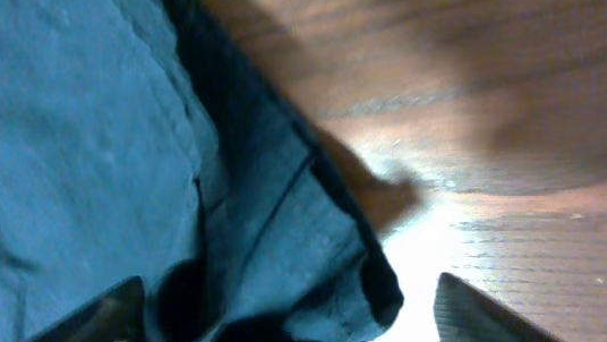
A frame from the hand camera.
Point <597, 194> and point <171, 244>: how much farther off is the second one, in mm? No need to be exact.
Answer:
about 50mm
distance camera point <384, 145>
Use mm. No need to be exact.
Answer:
about 135mm
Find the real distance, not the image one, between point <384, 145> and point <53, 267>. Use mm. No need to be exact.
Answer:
about 198mm
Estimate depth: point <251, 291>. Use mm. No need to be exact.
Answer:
about 151mm
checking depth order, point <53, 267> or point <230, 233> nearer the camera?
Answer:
point <230, 233>
